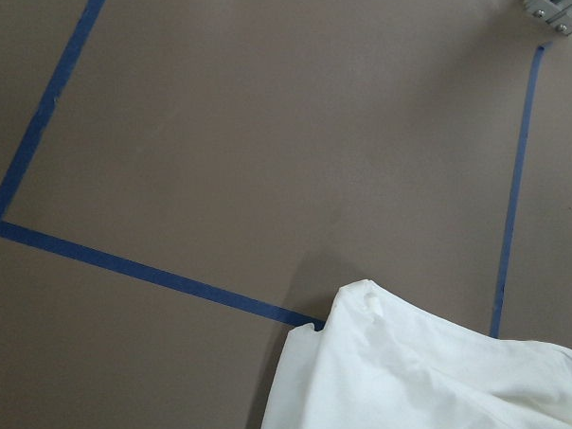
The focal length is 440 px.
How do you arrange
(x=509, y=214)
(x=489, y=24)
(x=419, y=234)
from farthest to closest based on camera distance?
(x=489, y=24) → (x=509, y=214) → (x=419, y=234)

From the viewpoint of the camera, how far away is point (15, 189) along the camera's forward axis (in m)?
0.279

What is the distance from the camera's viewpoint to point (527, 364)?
0.389 metres

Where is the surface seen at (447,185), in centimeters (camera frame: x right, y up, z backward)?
(14.4, 2.6, -39.4)

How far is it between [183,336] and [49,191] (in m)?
0.130

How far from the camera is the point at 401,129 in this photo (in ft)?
1.271

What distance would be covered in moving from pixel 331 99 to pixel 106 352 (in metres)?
0.256

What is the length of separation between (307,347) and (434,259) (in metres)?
0.137

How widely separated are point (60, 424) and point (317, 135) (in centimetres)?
27.0

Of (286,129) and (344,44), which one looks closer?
(286,129)

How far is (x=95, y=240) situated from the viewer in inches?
11.45

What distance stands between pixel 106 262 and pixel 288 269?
0.129 m

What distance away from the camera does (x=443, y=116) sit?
406 millimetres

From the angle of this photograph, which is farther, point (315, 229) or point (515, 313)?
point (515, 313)

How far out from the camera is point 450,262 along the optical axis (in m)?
0.382

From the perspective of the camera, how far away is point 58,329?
275mm

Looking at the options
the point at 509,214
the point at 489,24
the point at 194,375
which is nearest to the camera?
the point at 194,375

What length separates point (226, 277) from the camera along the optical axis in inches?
12.48

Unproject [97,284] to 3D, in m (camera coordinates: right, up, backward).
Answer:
(-0.124, -0.046, -0.287)

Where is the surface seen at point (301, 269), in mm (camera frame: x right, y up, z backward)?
(12, -42, -337)

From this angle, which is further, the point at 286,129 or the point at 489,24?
the point at 489,24

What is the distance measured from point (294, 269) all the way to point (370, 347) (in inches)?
3.31

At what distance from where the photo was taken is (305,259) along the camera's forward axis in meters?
0.339
